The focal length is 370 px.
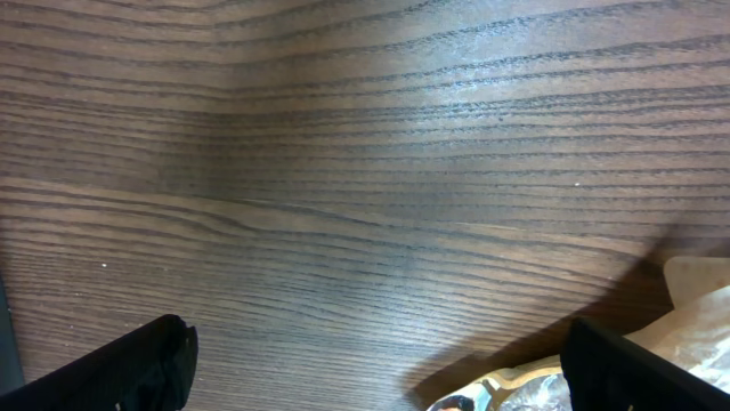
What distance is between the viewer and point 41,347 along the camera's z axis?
0.210m

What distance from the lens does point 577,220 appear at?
176 millimetres

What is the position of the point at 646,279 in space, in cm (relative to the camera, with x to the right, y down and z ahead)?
(14.1, 3.7, 18.5)

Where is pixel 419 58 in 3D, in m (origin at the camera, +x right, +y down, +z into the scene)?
(0.022, -0.062, 0.155)

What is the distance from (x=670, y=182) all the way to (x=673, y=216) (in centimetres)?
1.8

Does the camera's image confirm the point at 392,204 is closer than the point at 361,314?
Yes

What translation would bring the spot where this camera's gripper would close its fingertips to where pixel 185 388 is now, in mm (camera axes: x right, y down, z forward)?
(-46, 13, -1)

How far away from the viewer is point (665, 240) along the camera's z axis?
0.178 metres

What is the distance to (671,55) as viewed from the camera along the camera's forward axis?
5.95 inches

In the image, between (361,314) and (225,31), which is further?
(361,314)

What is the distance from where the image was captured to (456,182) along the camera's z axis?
171 millimetres

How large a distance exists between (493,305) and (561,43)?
12.6 centimetres

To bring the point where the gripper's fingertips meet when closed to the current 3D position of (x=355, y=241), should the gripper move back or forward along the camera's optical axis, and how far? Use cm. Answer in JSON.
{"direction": "forward", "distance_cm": 8.8}

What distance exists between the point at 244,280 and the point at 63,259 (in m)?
0.095

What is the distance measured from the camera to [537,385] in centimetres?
19.9

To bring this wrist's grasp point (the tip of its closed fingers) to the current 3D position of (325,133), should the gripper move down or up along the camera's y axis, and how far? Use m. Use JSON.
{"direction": "up", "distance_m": 0.066}

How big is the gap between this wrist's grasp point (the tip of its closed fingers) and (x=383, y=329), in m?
0.110

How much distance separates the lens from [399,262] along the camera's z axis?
0.186 metres

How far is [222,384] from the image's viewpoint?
216 mm

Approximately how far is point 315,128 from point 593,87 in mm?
121

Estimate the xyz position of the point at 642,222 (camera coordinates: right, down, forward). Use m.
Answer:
(0.132, 0.007, 0.175)

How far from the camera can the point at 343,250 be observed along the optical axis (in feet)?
0.606

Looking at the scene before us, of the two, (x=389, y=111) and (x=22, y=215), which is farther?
(x=22, y=215)

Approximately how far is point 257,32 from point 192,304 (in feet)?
0.462

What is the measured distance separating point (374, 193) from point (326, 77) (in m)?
0.056
